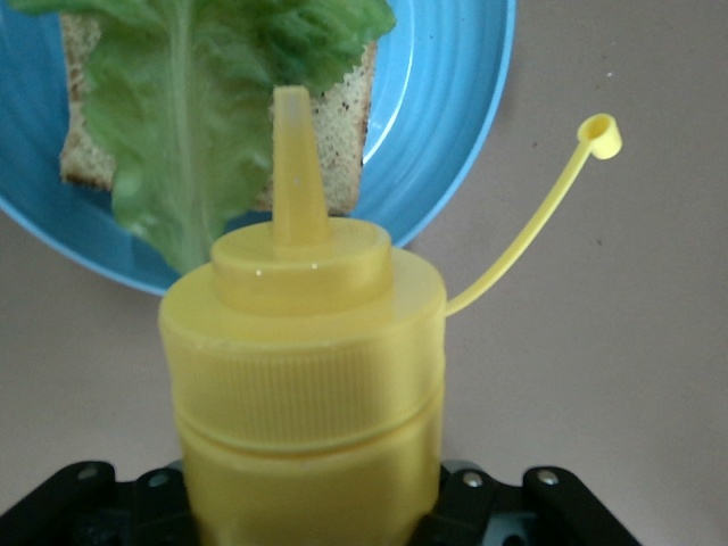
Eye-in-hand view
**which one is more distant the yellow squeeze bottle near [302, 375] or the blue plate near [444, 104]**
the blue plate

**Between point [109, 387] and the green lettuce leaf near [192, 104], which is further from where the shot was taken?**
point [109, 387]

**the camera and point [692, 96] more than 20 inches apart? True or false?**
false

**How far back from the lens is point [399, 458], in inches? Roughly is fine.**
~3 inches

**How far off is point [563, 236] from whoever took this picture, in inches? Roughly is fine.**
~9 inches

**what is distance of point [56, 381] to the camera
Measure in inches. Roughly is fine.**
~8 inches

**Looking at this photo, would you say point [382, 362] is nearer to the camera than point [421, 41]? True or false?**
true

